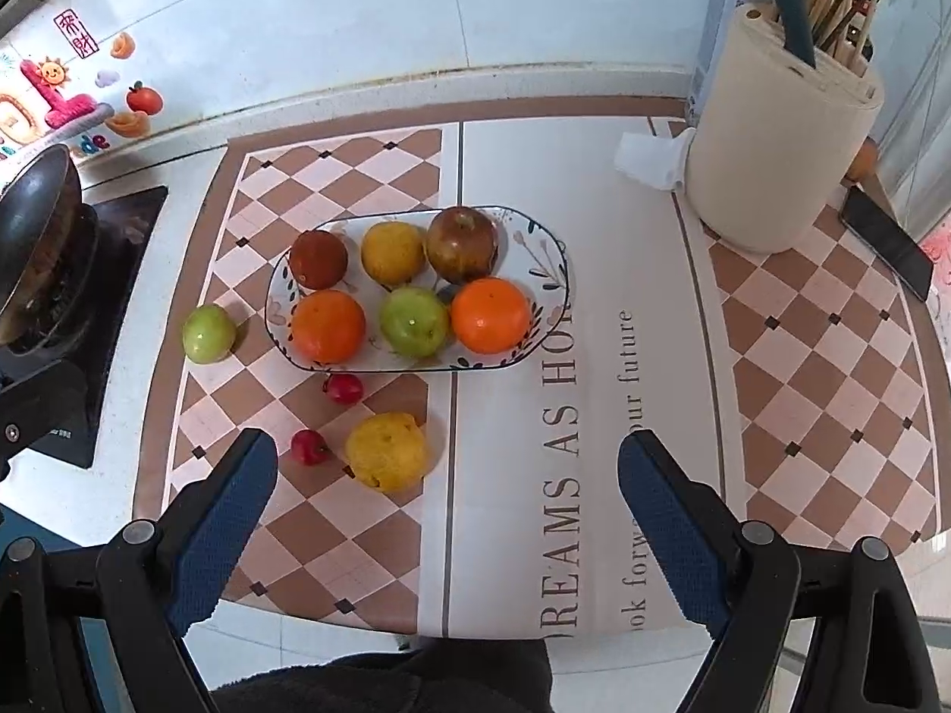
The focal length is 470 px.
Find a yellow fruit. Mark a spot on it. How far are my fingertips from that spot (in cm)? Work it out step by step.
Where the fingertips would meet: at (449, 434), depth ≈ 12.9 cm
Yellow fruit: at (386, 451), depth ≈ 32.0 cm
Forward = object depth - fingertip depth = 32.0 - 12.9 = 19.1 cm
Right of the fingertips ≈ -4.3 cm
Down from the fingertips ≈ 6.7 cm
Straight-line distance = √(forward² + right² + down²) = √(19.1² + (-4.3)² + 6.7²) = 20.7 cm
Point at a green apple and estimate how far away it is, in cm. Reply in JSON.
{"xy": [210, 331], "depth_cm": 40.9}
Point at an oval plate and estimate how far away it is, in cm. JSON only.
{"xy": [543, 262], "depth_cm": 41.0}
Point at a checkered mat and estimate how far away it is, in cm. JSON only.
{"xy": [327, 186], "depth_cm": 51.7}
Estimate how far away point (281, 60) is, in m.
0.486
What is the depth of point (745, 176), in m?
0.336
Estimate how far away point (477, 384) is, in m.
0.390
